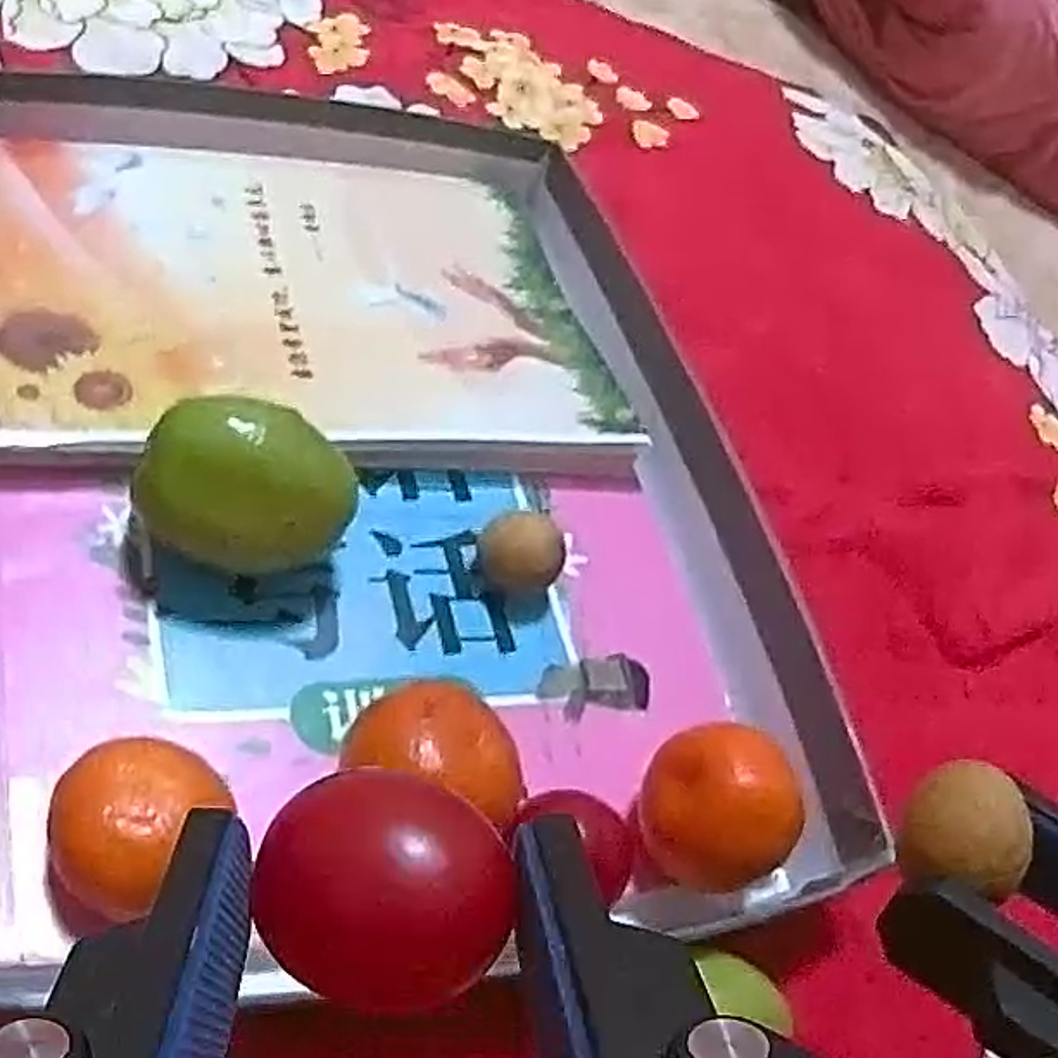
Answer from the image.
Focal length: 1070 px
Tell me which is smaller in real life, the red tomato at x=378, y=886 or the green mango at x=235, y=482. The red tomato.
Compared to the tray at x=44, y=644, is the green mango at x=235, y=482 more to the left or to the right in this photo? Right.
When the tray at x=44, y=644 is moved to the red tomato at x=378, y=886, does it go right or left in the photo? Right.
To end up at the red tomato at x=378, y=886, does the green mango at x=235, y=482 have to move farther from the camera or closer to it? Closer.
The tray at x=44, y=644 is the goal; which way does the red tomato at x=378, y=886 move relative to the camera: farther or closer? Farther.
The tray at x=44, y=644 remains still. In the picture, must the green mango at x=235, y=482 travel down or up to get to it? Down.
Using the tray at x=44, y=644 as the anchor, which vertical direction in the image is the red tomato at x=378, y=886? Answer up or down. Down.
